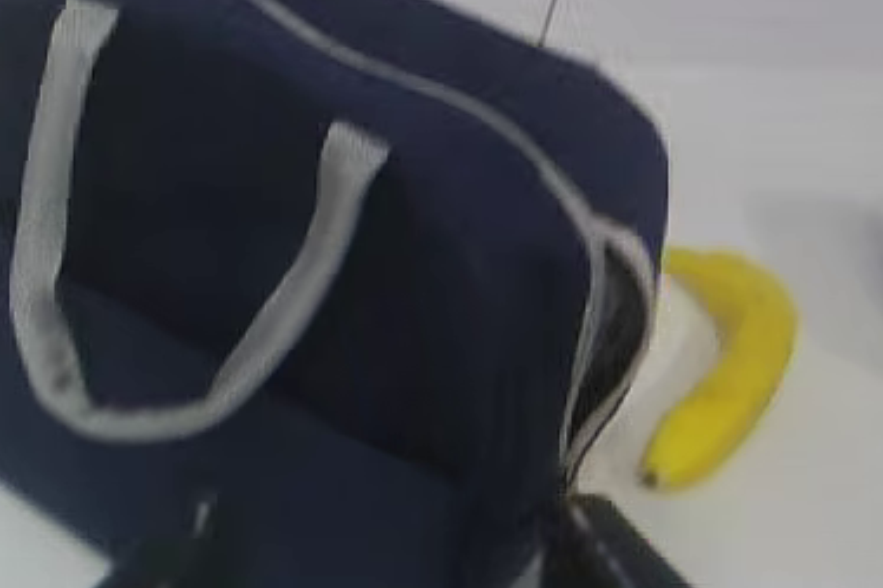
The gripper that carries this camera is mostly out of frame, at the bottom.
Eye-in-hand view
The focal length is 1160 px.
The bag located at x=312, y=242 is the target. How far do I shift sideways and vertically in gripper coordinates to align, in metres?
Left 0.019 metres, then down 0.032 metres.
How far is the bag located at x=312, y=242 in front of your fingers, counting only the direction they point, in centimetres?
19.5 centimetres.
